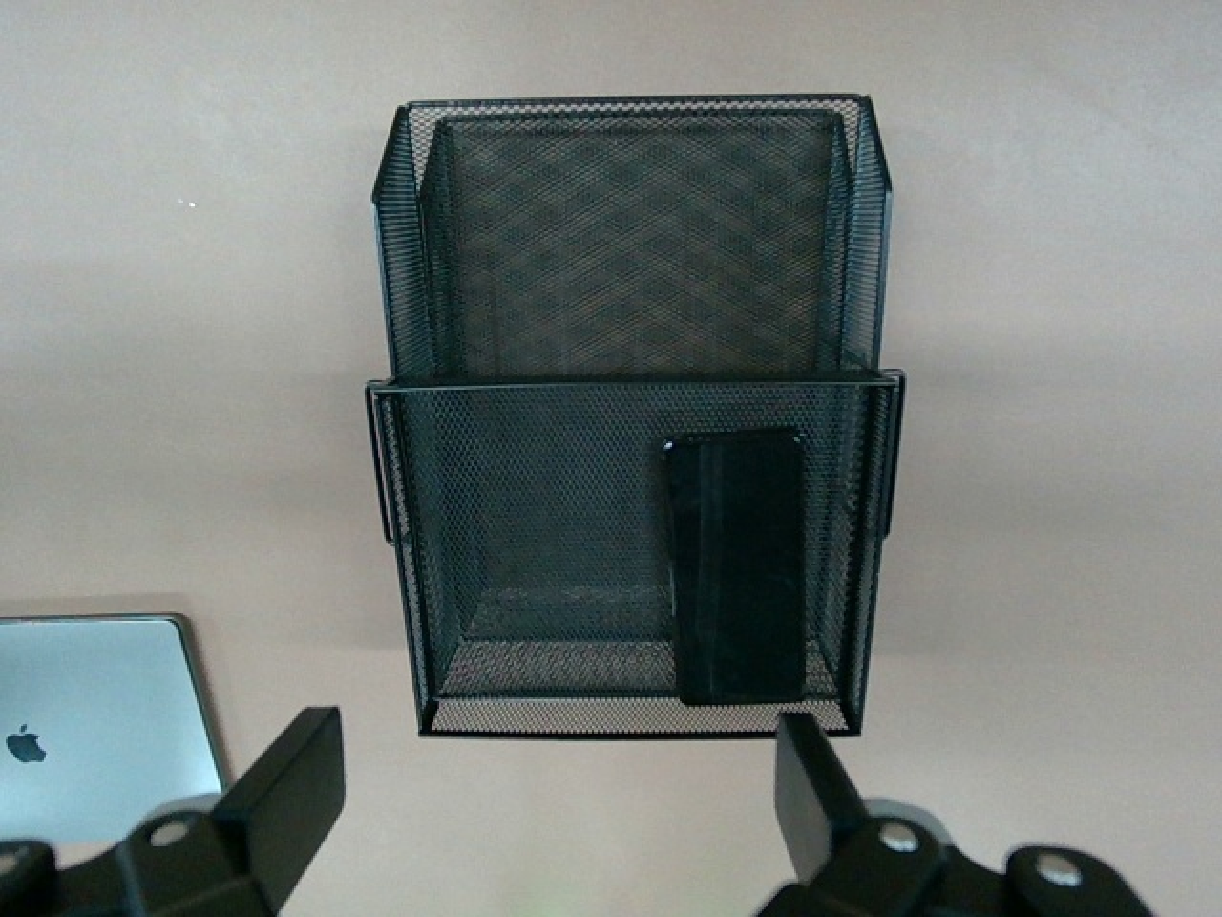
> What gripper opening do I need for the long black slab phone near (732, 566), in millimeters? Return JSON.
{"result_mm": 69}
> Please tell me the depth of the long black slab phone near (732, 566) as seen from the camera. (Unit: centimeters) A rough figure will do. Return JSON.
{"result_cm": 39}
